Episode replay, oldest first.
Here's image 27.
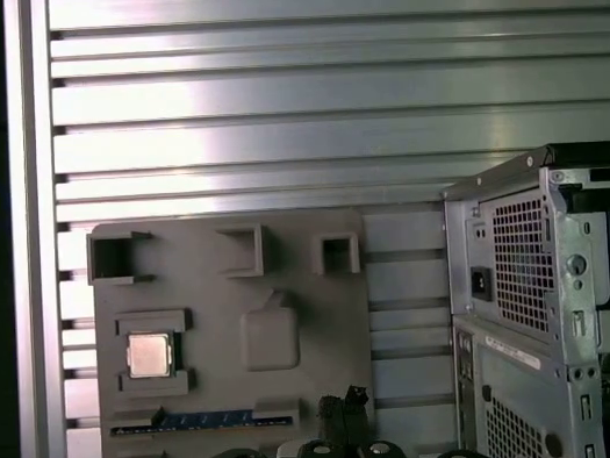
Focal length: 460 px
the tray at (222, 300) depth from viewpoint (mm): 370
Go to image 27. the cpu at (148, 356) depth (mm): 354
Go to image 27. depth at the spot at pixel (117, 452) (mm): 364
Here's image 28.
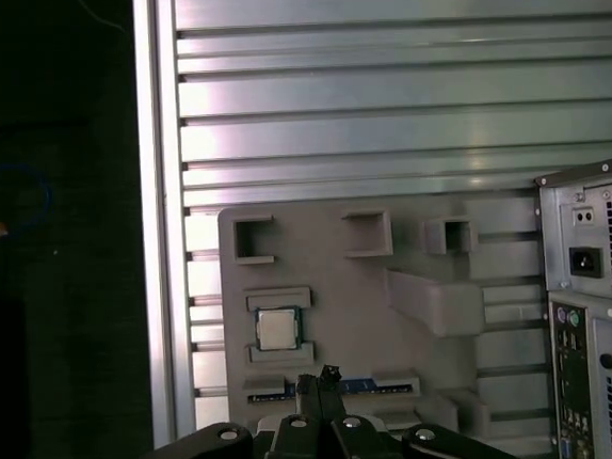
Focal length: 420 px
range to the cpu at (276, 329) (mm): 353
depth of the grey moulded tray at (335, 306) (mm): 370
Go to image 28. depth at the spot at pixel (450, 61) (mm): 390
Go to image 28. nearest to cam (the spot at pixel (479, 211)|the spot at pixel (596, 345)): spot at pixel (596, 345)
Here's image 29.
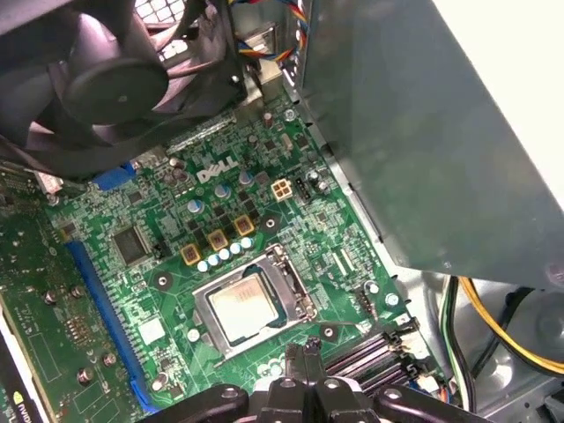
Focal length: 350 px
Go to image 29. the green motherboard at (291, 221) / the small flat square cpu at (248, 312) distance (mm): 61
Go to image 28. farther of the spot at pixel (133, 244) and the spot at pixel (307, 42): spot at pixel (133, 244)
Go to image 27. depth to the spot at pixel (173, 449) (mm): 364
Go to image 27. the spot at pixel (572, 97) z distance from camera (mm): 386
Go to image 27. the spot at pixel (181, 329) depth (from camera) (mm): 358
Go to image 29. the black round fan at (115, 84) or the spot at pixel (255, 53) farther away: spot at pixel (255, 53)
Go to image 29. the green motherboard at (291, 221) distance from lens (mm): 219
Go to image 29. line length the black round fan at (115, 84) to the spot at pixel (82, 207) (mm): 129
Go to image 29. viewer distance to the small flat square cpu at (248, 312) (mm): 208
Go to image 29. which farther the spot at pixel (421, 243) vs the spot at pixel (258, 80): spot at pixel (258, 80)
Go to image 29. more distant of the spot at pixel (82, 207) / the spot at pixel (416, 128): spot at pixel (82, 207)
